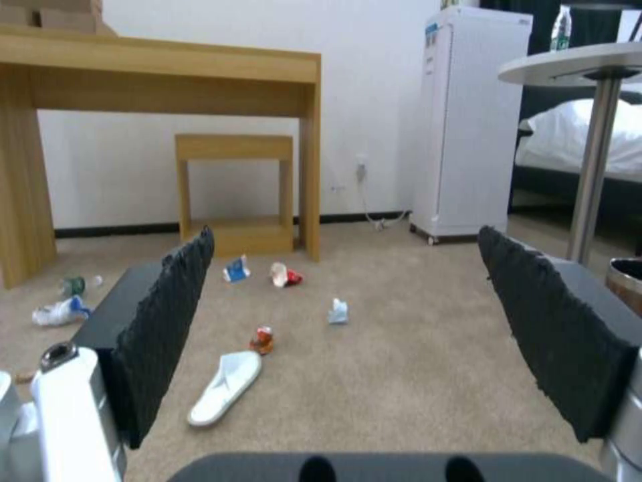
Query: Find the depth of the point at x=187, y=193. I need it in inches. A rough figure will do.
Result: 72 inches
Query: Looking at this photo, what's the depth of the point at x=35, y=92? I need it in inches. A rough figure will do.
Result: 59 inches
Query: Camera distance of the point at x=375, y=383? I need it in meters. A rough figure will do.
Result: 0.91 meters
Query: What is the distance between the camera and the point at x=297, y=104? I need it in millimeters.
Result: 1862 millimeters
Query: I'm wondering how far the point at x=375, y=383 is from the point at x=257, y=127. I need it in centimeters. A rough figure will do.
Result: 159 centimeters
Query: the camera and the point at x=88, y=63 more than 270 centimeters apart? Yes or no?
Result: No
